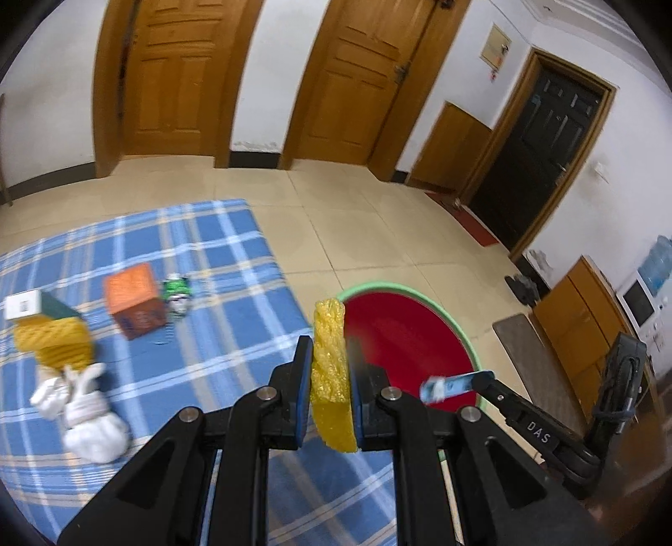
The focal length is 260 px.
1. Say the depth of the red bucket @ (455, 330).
346 mm
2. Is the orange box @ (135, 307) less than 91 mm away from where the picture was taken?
nope
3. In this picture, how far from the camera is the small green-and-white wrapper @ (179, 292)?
215 mm
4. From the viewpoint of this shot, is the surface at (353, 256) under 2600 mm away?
yep
